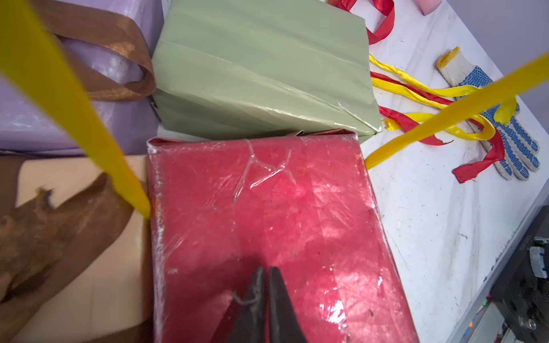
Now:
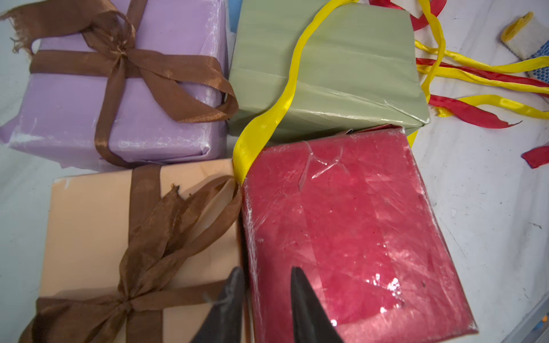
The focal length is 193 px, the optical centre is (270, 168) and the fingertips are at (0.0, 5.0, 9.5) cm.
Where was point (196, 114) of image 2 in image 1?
[86, 87]
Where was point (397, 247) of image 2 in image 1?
[344, 269]
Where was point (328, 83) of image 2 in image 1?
[279, 75]
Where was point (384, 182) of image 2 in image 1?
[333, 193]
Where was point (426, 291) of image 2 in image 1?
[374, 321]
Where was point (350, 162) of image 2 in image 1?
[298, 169]
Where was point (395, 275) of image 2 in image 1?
[341, 305]
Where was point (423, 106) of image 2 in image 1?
[376, 114]
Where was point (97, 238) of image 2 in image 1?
out of view
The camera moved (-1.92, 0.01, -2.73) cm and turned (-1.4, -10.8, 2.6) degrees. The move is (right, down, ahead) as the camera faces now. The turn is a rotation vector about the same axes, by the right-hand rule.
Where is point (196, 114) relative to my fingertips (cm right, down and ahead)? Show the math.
Same point in image 1: (86, 87)
Lens distortion: small
Without the rotation = (86, 87) rotated by (1.4, 10.8, -2.6) degrees = (141, 100)
Parallax in x = 141 - 196 = -55 px
Pixels from centre = 141 - 270 = -129 px
Depth = (focal length × move right - pixels from centre × move ahead) / parallax = (193 × (-1.92) - (-129) × (-2.73)) / (-55) = (-370.56 - 352.17) / (-55) = -722.73 / (-55) = 13.1 cm
Right of the camera ≈ -5.0 cm
Down from the camera ≈ -3.5 cm
Offset = (right, down, depth) - fingertips = (-5.0, -3.5, 13.1) - (0.0, 5.0, 9.5) = (-5.0, -8.5, 3.6) cm
Would the fingertips close on that exact spot? no
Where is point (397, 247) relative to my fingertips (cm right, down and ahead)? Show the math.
Same point in image 1: (344, 269)
Lens distortion: small
Without the rotation = (344, 269) rotated by (1.4, 10.8, -2.6) degrees = (393, 268)
Parallax in y = 268 - 247 = 21 px
Pixels from centre = 268 - 168 = 100 px
Depth = (focal length × move down - pixels from centre × move ahead) / parallax = (193 × 0.01 - 100 × (-2.73)) / 21 = (1.93 - (-273)) / 21 = 274.93 / 21 = 13.1 cm
Right of the camera ≈ 8.6 cm
Down from the camera ≈ 5.0 cm
Offset = (right, down, depth) - fingertips = (8.6, 5.0, 13.1) - (0.0, 5.0, 9.5) = (8.6, 0.0, 3.6) cm
Would the fingertips close on that exact spot? no
